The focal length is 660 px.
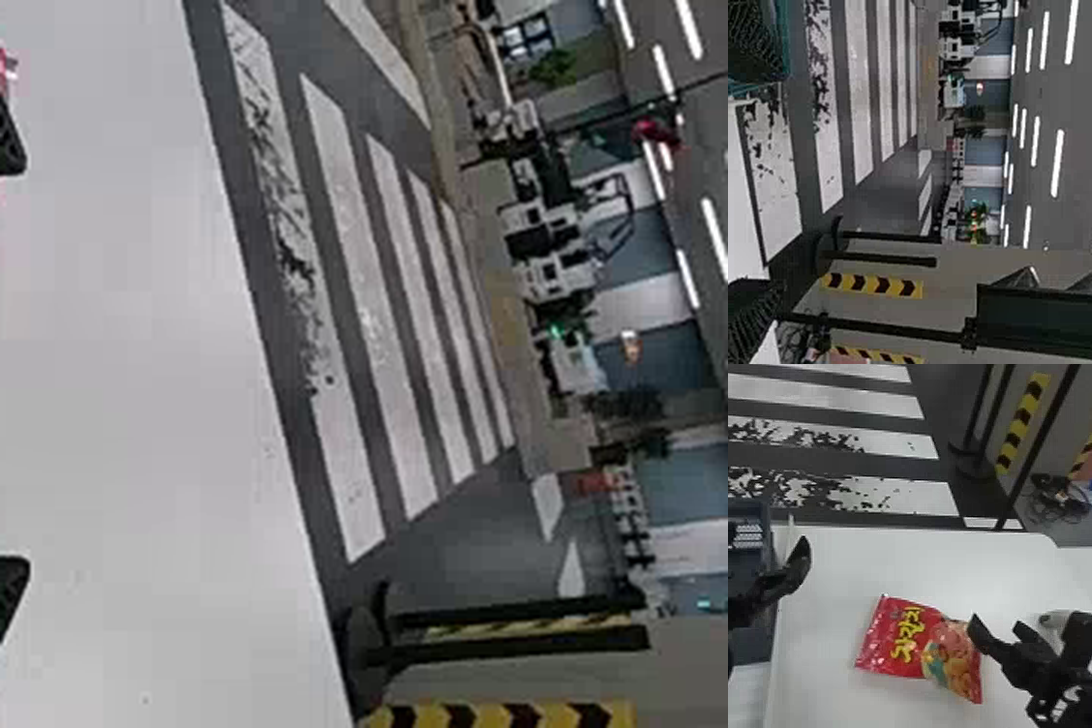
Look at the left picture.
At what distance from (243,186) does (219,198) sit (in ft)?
6.206

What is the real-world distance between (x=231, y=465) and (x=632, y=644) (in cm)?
182.6

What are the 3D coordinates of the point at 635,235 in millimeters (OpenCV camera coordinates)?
(5189, -2513, 13612)

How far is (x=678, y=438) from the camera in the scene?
1351.2 cm

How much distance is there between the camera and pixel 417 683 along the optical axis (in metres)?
2.360

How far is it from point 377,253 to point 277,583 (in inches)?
130.38

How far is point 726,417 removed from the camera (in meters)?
13.200

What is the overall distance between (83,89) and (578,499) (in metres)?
9.980

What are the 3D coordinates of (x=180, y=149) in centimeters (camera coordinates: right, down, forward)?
(-14.9, -17.4, 51.8)

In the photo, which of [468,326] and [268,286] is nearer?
[268,286]

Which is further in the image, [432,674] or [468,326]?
[468,326]

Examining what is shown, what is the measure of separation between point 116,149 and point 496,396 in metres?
5.728

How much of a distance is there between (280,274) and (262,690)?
6.870 feet

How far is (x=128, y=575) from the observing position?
350 millimetres

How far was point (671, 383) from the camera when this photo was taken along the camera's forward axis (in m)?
13.473

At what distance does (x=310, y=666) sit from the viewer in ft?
1.667

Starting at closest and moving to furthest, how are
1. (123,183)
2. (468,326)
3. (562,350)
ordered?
1. (123,183)
2. (468,326)
3. (562,350)

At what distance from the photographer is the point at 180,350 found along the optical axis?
17.73 inches

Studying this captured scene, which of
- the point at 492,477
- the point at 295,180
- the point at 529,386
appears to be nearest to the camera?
the point at 295,180

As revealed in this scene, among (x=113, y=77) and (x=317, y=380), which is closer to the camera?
(x=113, y=77)

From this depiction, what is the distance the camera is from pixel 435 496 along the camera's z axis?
3.573 metres

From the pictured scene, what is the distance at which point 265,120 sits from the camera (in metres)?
2.688

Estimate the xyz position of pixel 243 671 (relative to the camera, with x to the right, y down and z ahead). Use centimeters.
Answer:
(-7.9, 20.2, 42.5)
